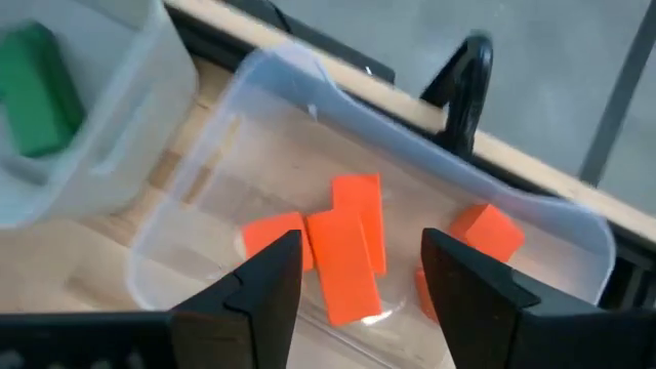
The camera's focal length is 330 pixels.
Forward gap along the approach axis between gripper tips and the orange block at (352, 298)? I need it in meters.
Answer: 0.049 m.
Camera view: the white bin at (65, 186) left or right of the gripper?
Answer: Left.
What's the distance from the claw tips to the orange bar at (262, 231)? I need it in meters.
Answer: 0.072 m.
Measured only along the gripper's pointing direction, how far away from the fingertips is the white bin at (65, 186)? I need it in meters.
Answer: 0.046 m.
the move, not forward, that aims the claw at the orange block at (352, 298)? I need it in meters.
Answer: 0.001 m left, then 0.063 m down.
